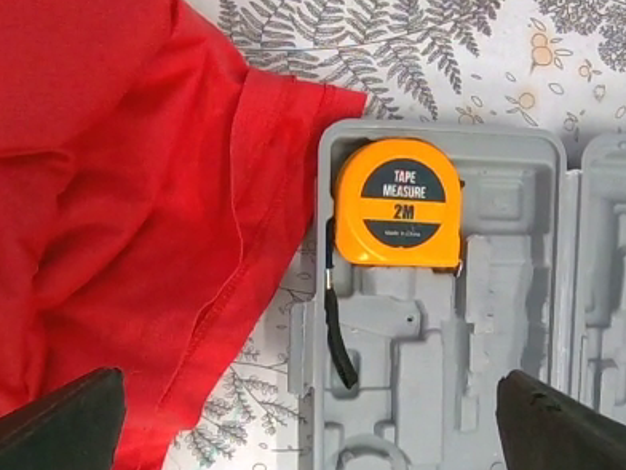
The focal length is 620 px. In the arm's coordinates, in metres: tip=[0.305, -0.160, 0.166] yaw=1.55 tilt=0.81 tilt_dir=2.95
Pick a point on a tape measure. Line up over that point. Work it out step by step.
Tape measure: pixel (400, 184)
Going straight down, the gripper lands at: (261, 321)
Gap right in the image ≈ 0.062 m
Gap up in the image ≈ 0.061 m
Image right, in the arm's axes = (cos(yaw), sin(yaw)) = (cos(1.55), sin(1.55)) = (0.021, 1.000)
Image up, in the arm's axes = (-sin(yaw), cos(yaw)) = (-1.000, 0.021)
Move = gap right · image right + gap up · image up = 0.062 · (0.021, 1.000) + 0.061 · (-1.000, 0.021) = (-0.060, 0.063) m
Target = tip + move = (0.305, -0.160) + (-0.060, 0.063) = (0.245, -0.097) m
Distance to move = √((-0.060)² + 0.063²) = 0.087 m
Lined up to begin with (within 0.02 m)? 0.087 ≥ 0.02, so no
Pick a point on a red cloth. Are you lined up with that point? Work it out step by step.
Red cloth: pixel (61, 187)
Going straight down, the gripper lands at: (261, 321)
Gap right in the image ≈ -0.083 m
Gap up in the image ≈ 0.058 m
Image right, in the arm's axes = (cos(yaw), sin(yaw)) = (cos(1.55), sin(1.55)) = (0.021, 1.000)
Image up, in the arm's axes = (-sin(yaw), cos(yaw)) = (-1.000, 0.021)
Move = gap right · image right + gap up · image up = -0.083 · (0.021, 1.000) + 0.058 · (-1.000, 0.021) = (-0.060, -0.082) m
Target = tip + move = (0.305, -0.160) + (-0.060, -0.082) = (0.245, -0.242) m
Distance to move = √((-0.060)² + (-0.082)²) = 0.102 m
Lined up (within 0.02 m)? 0.102 ≥ 0.02, so no
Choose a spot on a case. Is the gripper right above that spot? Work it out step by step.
Case: pixel (623, 278)
Going straight down, the gripper lands at: (261, 321)
Gap right in the image ≈ 0.183 m
Gap up in the image ≈ 0.018 m
Image right, in the arm's axes = (cos(yaw), sin(yaw)) = (cos(1.55), sin(1.55)) = (0.021, 1.000)
Image up, in the arm's axes = (-sin(yaw), cos(yaw)) = (-1.000, 0.021)
Move = gap right · image right + gap up · image up = 0.183 · (0.021, 1.000) + 0.018 · (-1.000, 0.021) = (-0.014, 0.183) m
Target = tip + move = (0.305, -0.160) + (-0.014, 0.183) = (0.291, 0.023) m
Distance to move = √((-0.014)² + 0.183²) = 0.184 m
Lined up (within 0.02 m)? 0.184 ≥ 0.02, so no
